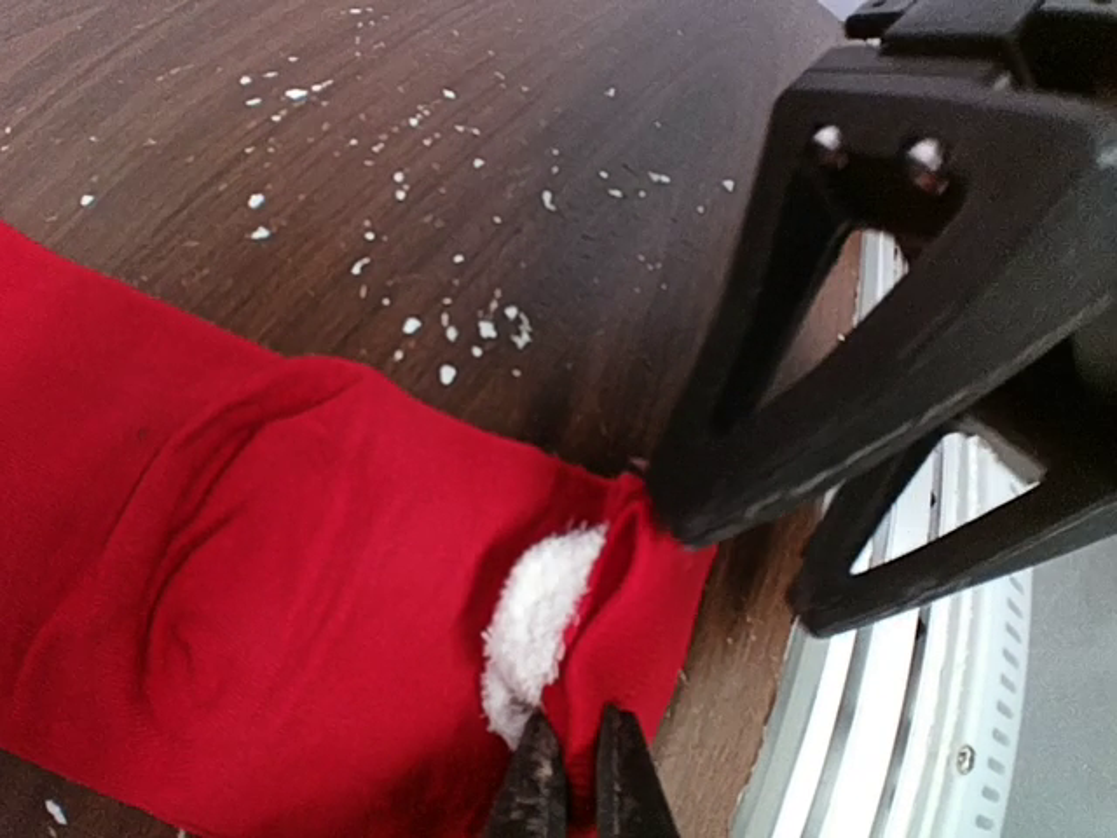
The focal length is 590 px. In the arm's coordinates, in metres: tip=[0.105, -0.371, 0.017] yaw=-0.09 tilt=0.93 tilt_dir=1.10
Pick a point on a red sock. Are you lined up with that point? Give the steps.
Red sock: at (262, 550)
Spot straight below the gripper: (580, 735)
Offset right in the image ≈ -0.056 m
Offset up in the image ≈ 0.027 m
Image right, in the arm's axes = (cos(yaw), sin(yaw)) = (cos(-0.09), sin(-0.09)) = (0.996, -0.090)
Image up, in the arm's axes = (-sin(yaw), cos(yaw)) = (0.090, 0.996)
Move = offset right · image right + offset up · image up = -0.056 · (0.996, -0.090) + 0.027 · (0.090, 0.996) = (-0.053, 0.032) m
New position = tip + move = (0.105, -0.371) + (-0.053, 0.032) = (0.052, -0.339) m
Distance to move = √((-0.053)² + 0.032²) = 0.062 m
Lined up (within 0.02 m)? 0.062 ≥ 0.02, so no
